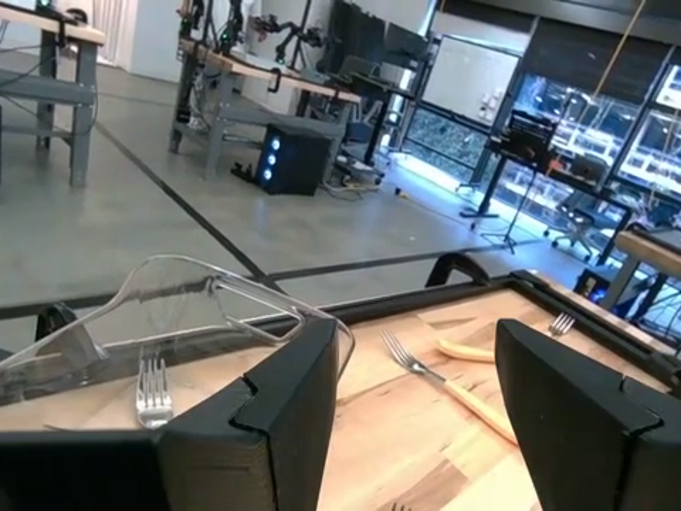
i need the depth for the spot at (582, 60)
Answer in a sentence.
The range from the camera to the spot at (582, 60) is 392.9 centimetres.

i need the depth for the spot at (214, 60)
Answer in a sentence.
The range from the camera to the spot at (214, 60) is 287.9 centimetres.

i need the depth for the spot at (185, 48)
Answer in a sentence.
The range from the camera to the spot at (185, 48) is 325.9 centimetres.

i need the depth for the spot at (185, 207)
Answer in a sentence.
The range from the camera to the spot at (185, 207) is 264.2 centimetres.

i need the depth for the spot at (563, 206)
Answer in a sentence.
The range from the camera to the spot at (563, 206) is 360.1 centimetres.

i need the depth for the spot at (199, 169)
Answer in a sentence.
The range from the camera to the spot at (199, 169) is 329.8 centimetres.

